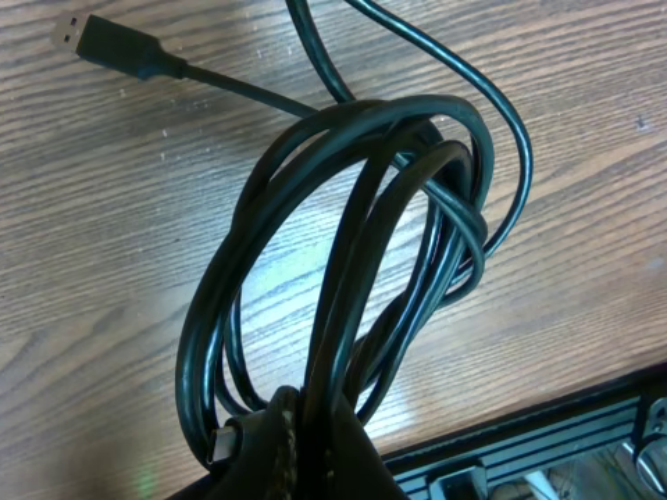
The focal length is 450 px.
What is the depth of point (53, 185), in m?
0.20
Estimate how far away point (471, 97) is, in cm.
21.3
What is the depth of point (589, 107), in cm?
22.6
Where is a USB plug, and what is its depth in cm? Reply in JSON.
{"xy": [110, 43], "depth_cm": 17.3}
